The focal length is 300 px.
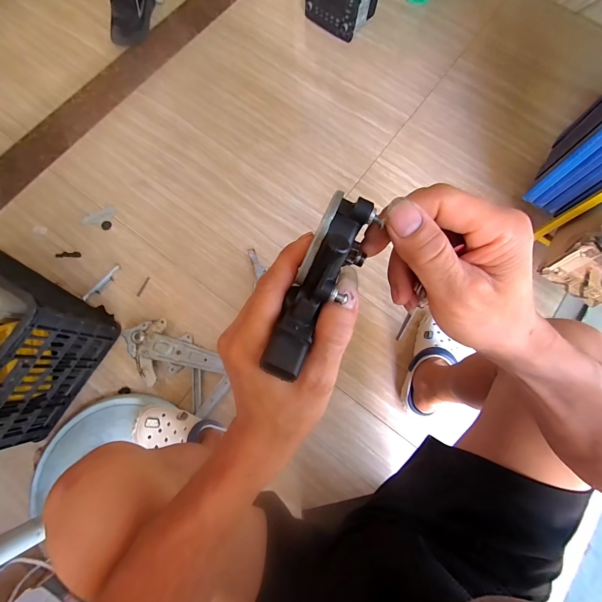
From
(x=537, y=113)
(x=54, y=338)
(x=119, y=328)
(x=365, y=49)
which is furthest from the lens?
(x=365, y=49)

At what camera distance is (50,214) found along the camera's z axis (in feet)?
2.73

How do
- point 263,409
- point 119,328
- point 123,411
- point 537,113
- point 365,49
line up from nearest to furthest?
1. point 263,409
2. point 123,411
3. point 119,328
4. point 537,113
5. point 365,49

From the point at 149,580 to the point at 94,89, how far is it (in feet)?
4.17

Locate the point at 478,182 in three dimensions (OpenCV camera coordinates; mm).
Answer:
(500, -332, 832)

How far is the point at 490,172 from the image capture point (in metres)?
0.83

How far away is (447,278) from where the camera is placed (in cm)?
16.1

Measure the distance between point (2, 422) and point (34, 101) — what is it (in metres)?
0.97

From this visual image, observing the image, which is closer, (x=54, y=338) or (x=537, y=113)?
(x=54, y=338)

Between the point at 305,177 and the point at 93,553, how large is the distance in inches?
33.82

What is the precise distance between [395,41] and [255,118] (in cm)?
52.3

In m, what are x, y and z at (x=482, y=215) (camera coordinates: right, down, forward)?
(0.097, -0.046, 0.158)

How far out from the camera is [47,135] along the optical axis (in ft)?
2.95

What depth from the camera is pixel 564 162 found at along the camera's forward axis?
2.009ft

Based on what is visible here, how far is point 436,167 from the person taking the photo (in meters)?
0.85

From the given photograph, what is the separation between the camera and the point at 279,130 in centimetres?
89.3

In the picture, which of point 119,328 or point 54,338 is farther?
point 119,328

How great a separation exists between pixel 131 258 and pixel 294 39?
35.25 inches

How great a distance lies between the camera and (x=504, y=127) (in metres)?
0.85

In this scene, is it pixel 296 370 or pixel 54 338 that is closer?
pixel 296 370

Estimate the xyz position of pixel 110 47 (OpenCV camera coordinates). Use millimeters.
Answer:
(-624, -830, 966)

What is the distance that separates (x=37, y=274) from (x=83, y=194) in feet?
0.84

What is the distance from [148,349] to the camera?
0.72 metres
